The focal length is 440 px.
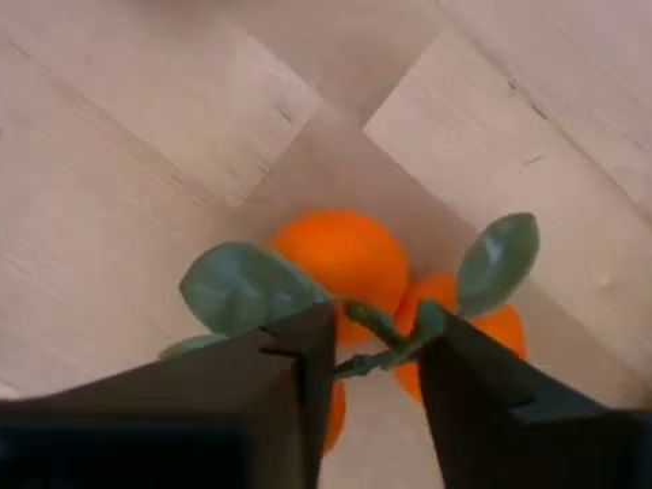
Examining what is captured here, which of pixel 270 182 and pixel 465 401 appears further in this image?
pixel 270 182

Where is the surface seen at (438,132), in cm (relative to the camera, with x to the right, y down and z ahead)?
(3.8, -3.8, 14.9)

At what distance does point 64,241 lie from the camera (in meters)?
0.143

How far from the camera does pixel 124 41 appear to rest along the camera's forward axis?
13.4 cm

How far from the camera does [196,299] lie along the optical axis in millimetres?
112

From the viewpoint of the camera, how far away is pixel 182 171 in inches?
5.61

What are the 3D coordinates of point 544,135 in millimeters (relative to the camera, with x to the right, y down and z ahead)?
(77, -38, 153)

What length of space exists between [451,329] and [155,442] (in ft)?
0.209

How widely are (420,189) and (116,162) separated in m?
0.100

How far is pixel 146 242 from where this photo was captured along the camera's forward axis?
0.146m

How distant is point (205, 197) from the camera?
0.474ft

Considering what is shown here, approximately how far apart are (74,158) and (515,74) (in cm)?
14.7

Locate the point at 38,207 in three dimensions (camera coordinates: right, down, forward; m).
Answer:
(-0.091, -0.012, 0.141)

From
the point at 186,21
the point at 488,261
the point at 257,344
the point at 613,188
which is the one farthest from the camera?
the point at 613,188

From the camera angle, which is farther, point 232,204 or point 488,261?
point 232,204

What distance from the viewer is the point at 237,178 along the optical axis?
0.144 meters

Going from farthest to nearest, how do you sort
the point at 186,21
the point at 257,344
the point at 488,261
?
1. the point at 186,21
2. the point at 488,261
3. the point at 257,344

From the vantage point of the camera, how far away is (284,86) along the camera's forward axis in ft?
0.461

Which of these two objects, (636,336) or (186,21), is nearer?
(186,21)

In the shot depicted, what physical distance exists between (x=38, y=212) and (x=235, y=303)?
0.080 m

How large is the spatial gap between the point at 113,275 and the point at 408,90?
0.378 feet

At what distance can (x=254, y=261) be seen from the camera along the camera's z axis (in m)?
0.110

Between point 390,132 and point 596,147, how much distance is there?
76 mm
